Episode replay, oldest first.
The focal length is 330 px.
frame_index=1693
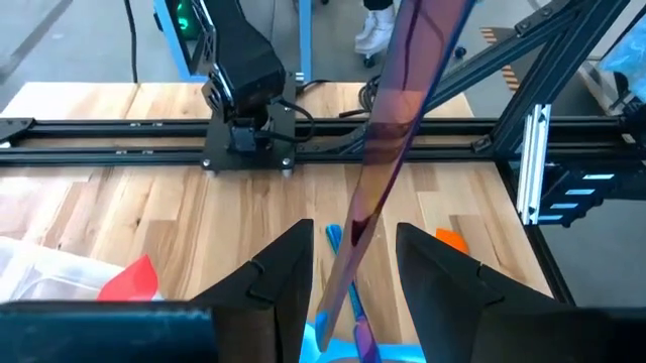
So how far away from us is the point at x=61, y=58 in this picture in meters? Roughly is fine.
2.2
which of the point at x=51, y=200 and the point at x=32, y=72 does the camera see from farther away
point at x=32, y=72
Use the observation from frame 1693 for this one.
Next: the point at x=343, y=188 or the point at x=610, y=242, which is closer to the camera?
point at x=343, y=188
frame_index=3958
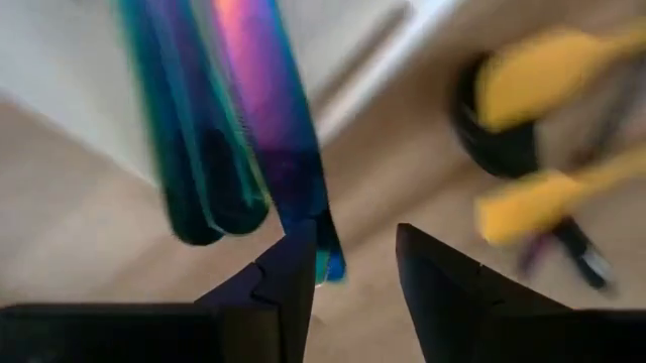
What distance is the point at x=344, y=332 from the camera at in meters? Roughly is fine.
0.3
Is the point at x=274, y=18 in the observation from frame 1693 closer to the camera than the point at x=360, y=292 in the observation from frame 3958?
No
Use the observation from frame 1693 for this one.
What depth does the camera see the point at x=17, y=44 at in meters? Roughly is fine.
2.2
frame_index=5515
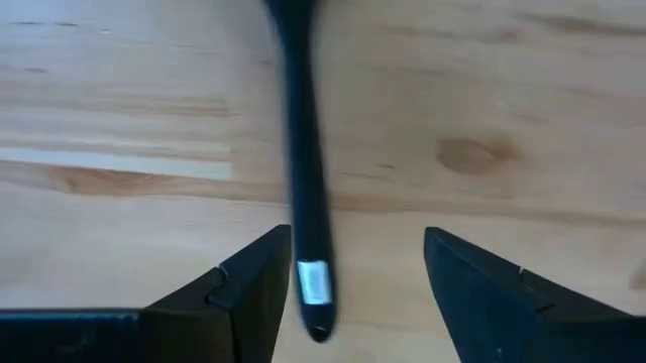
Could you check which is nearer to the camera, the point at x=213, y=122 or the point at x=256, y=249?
point at x=256, y=249
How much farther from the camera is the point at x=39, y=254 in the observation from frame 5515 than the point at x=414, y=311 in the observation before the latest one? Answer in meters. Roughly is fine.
0.1
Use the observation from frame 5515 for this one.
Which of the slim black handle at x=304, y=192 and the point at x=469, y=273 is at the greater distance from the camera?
slim black handle at x=304, y=192
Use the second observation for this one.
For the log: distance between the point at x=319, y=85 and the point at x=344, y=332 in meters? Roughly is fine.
0.2
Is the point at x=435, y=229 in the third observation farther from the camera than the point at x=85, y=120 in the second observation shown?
No
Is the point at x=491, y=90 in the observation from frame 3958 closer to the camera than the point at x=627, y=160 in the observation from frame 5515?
No
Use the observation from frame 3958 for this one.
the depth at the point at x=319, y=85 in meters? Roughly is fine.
0.2
